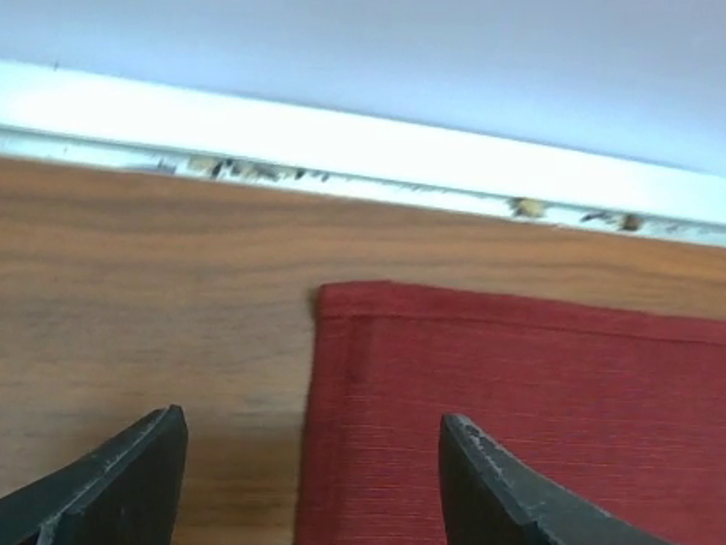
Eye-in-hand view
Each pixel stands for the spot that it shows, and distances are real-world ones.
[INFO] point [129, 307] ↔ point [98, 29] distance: 8 cm
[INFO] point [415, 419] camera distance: 20 cm
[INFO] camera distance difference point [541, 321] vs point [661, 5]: 4 cm
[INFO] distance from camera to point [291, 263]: 20 cm
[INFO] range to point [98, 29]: 19 cm
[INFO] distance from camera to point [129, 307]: 18 cm
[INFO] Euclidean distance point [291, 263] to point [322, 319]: 2 cm
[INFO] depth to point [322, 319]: 20 cm
